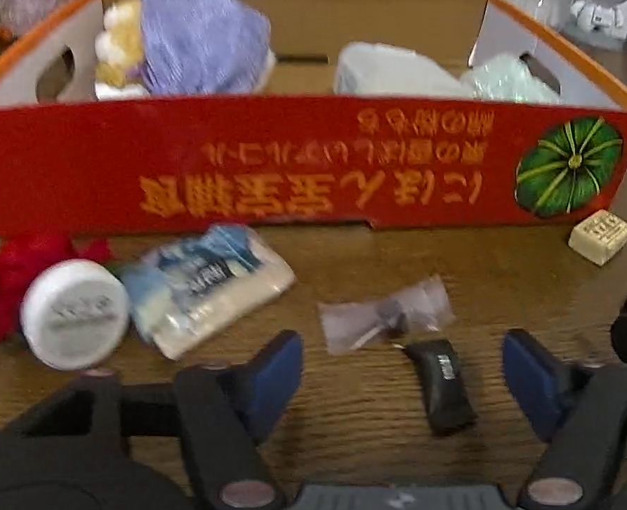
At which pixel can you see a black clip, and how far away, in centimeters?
[441, 384], 17.4 centimeters

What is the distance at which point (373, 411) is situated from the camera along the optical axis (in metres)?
0.174

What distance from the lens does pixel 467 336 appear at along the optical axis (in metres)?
0.200

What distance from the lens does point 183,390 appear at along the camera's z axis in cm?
9.5

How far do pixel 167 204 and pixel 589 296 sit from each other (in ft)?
0.642

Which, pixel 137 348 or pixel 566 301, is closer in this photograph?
pixel 137 348

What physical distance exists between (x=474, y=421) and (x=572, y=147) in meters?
0.138

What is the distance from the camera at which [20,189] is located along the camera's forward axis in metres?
0.213

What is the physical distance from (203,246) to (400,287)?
0.083m

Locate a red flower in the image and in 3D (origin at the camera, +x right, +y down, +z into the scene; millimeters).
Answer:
(20,275), at (-103, 9, 162)

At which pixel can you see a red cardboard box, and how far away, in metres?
(292, 168), 0.219 metres

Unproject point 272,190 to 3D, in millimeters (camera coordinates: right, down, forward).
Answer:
(-18, -27, 226)

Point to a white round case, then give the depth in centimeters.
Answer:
(71, 314), 16.6 centimeters

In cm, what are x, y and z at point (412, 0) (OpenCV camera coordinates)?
(7.5, -20.4, 38.2)

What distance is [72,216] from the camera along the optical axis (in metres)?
0.227

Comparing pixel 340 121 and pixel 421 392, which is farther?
pixel 340 121

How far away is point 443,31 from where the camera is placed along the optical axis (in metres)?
0.400

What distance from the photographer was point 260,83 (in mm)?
322

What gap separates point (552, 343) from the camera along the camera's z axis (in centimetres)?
19.6

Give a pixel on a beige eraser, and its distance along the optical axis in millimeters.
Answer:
(599, 236), 232 millimeters

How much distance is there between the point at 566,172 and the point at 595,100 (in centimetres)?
6.3

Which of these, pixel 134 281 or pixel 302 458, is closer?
pixel 302 458

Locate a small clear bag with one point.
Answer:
(386, 314)
